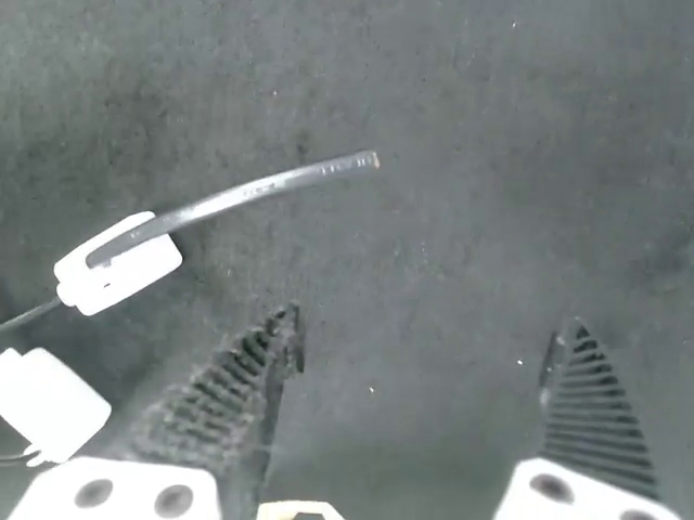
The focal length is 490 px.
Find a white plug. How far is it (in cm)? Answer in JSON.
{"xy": [94, 289], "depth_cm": 23.1}
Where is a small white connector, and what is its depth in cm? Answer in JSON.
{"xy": [49, 405], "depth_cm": 24.9}
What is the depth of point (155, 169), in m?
0.24
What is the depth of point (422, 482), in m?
0.26
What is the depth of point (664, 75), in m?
0.24
